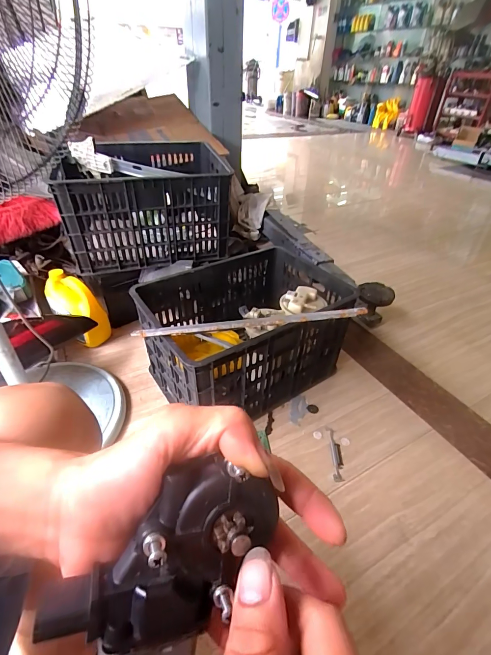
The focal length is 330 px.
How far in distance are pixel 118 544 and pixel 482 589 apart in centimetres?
72.0

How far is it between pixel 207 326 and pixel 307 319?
198 mm

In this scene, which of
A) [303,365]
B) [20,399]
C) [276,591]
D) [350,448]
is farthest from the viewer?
[303,365]

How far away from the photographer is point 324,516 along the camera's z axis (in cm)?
18.1

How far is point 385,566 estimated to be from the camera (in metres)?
0.60

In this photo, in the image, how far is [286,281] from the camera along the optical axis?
42.58 inches

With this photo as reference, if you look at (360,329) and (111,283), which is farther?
(360,329)

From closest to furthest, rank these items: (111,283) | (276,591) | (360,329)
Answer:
1. (276,591)
2. (111,283)
3. (360,329)

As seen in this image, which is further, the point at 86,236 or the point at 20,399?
the point at 86,236

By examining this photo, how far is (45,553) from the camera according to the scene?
16.6 cm

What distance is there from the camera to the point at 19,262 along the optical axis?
43.65 inches

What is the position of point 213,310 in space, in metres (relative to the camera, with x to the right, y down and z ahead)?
(-0.097, -0.052, 1.005)

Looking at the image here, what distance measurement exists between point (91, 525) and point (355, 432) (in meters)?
0.77

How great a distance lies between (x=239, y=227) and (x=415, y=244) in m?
0.96

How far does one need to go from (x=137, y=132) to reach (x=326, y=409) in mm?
1587

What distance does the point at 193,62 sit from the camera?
1470 mm

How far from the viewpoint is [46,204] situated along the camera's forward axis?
45.58 inches

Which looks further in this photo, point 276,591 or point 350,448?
point 350,448

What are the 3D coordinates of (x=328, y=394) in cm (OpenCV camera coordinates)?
(23.3, 18.6, 91.8)

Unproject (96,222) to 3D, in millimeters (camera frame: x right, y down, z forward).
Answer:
(-401, -282, 883)

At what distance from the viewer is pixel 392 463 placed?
756 millimetres

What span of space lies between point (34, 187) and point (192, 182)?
717 mm

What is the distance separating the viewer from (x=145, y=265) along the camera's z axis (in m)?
1.03
